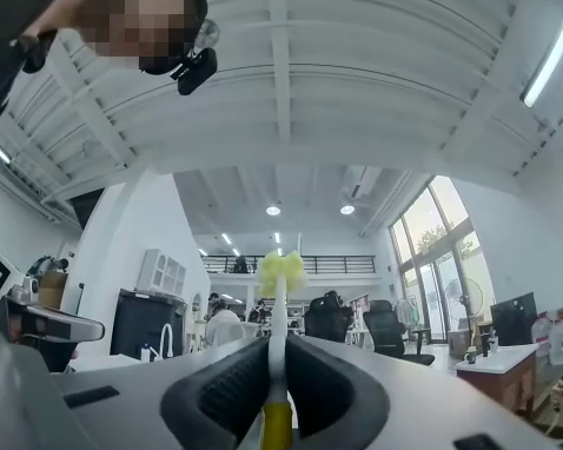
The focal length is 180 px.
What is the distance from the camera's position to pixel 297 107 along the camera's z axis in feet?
4.825

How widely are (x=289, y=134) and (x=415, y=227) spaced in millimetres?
5217

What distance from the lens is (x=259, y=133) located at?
1654 mm

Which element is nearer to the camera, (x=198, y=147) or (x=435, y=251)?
(x=198, y=147)

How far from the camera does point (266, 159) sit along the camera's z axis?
1684mm

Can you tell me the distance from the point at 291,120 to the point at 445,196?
4.402m

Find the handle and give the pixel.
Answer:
[270, 422]

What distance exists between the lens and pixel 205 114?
1.506 meters

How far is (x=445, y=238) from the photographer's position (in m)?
3.475

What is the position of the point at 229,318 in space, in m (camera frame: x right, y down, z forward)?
(-0.584, 1.016, 1.741)

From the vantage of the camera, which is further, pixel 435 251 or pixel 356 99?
pixel 435 251

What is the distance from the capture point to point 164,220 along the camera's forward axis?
301.4 cm

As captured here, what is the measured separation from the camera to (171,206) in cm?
328.2

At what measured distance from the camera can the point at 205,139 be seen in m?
1.674

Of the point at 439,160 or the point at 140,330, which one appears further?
the point at 439,160

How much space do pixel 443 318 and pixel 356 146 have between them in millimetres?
4785

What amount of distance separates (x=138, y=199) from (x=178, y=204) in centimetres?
217.6

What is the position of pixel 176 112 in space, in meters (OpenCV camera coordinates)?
(-0.985, -1.093, 1.444)
